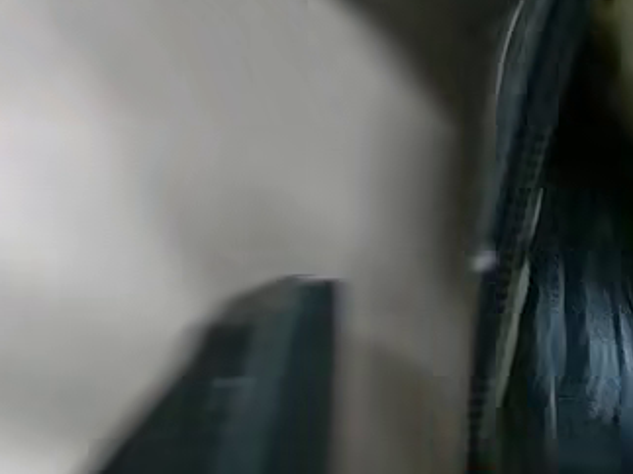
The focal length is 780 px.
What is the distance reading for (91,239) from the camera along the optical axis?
12.9 cm

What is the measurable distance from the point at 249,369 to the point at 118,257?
2.54 inches

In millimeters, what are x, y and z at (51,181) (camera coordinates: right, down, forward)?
(-41, -9, 129)

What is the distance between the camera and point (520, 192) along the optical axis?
9.3 cm

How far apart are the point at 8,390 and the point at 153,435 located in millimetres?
64

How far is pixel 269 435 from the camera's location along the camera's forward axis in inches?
2.54

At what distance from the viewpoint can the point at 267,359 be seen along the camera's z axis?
7.3 cm

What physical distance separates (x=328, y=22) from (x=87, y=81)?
0.161ft

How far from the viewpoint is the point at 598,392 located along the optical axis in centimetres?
8.5

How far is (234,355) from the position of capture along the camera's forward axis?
0.241 ft

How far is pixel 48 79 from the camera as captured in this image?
0.433 feet

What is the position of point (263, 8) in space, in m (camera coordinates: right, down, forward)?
(-0.010, -0.044, 0.150)

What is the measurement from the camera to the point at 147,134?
0.446ft

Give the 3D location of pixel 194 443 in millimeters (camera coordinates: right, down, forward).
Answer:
(-9, 16, 64)

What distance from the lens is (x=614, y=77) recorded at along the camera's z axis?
3.78 inches
